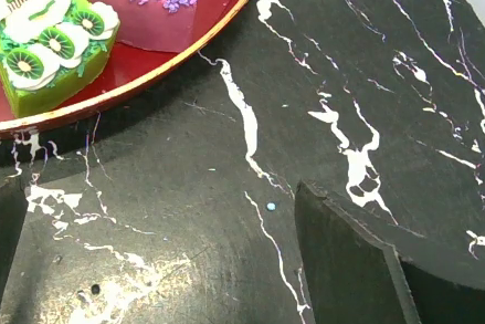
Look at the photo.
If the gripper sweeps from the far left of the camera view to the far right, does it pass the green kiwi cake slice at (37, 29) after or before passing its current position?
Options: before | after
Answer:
before
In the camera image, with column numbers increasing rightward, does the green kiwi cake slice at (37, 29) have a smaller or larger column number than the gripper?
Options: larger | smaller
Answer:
smaller
